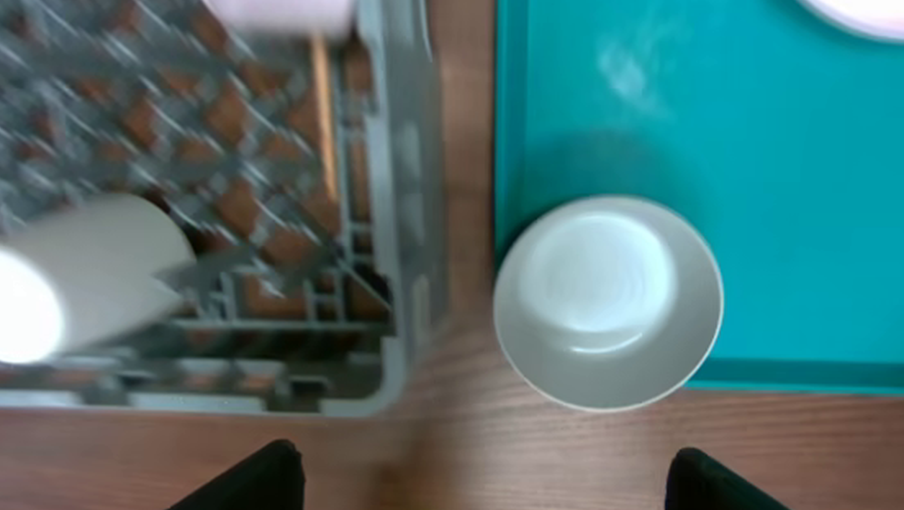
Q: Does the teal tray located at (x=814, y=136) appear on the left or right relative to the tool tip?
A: right
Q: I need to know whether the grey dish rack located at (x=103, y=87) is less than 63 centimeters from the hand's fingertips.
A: yes
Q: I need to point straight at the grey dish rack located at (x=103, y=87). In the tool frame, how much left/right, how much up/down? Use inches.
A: left 8.6 inches; up 1.5 inches
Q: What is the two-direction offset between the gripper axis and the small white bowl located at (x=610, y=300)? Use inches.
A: right 3.0 inches; down 3.3 inches
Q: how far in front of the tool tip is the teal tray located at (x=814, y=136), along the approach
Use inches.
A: 9.0 inches
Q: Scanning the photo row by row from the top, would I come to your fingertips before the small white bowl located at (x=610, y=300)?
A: no
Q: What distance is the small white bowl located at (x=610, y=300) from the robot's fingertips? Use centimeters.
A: 24.3 centimeters
